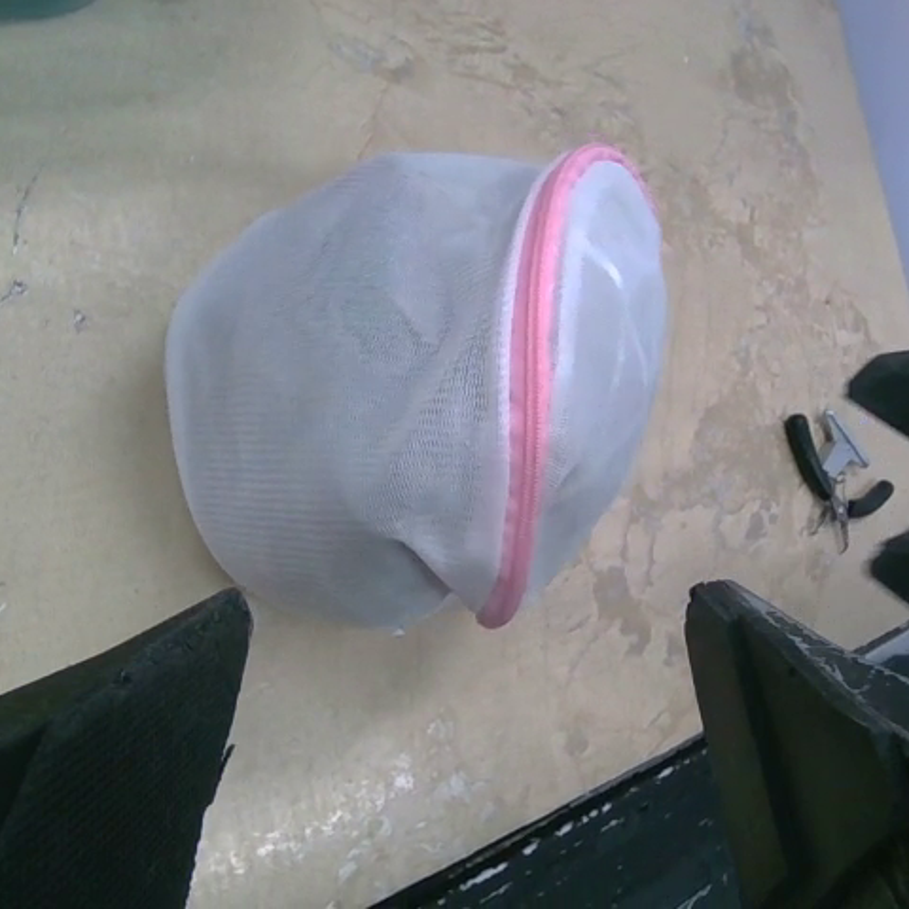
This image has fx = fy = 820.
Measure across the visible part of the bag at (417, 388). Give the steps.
Physical span ~ 13.3 cm
Edges: (408, 153), (426, 615)
Apparent span = sqrt((426 - 408)**2 + (615 - 153)**2) = 462 px
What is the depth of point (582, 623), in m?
0.394
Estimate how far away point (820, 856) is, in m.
0.088
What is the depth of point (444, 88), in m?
0.399
